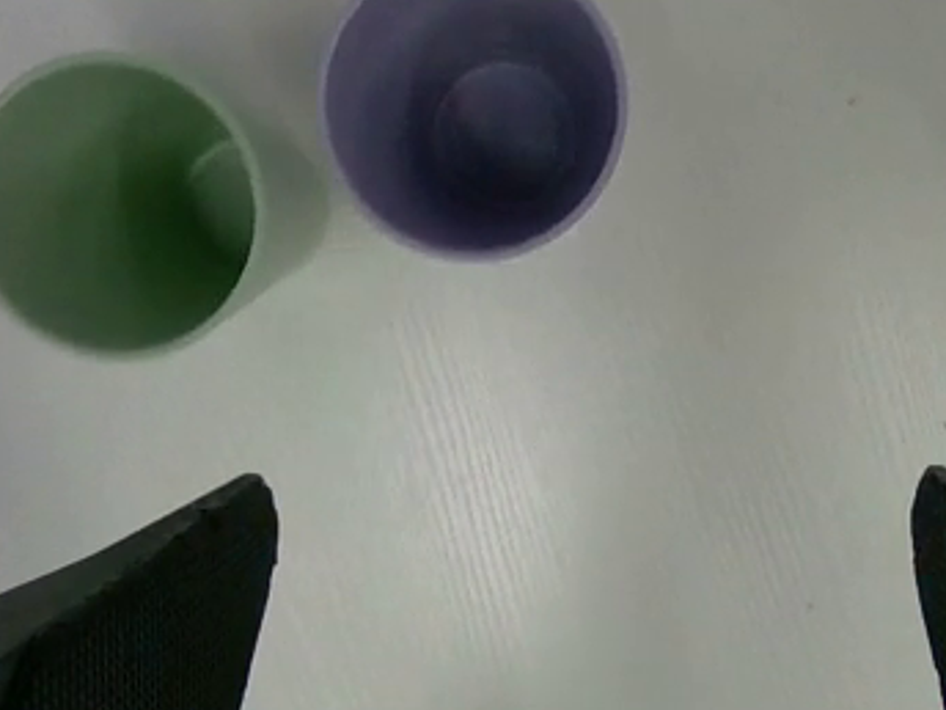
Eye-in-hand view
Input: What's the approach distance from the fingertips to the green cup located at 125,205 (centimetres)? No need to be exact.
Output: 20 centimetres
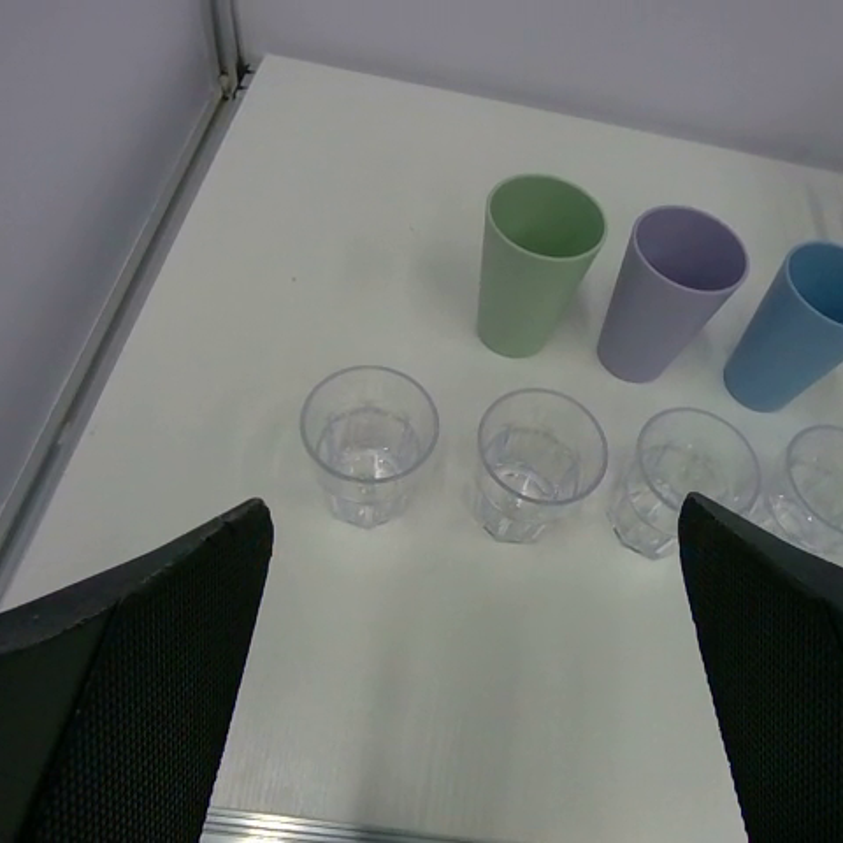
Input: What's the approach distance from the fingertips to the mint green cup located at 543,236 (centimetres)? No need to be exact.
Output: 38 centimetres
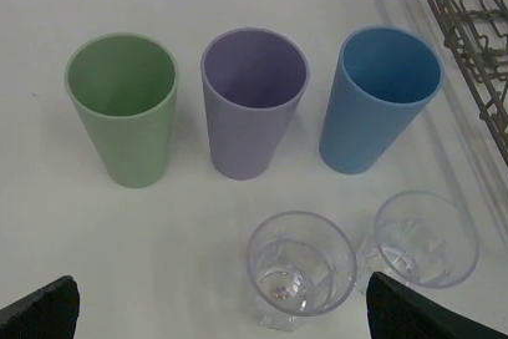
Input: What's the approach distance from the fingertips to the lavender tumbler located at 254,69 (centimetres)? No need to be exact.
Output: 30 centimetres
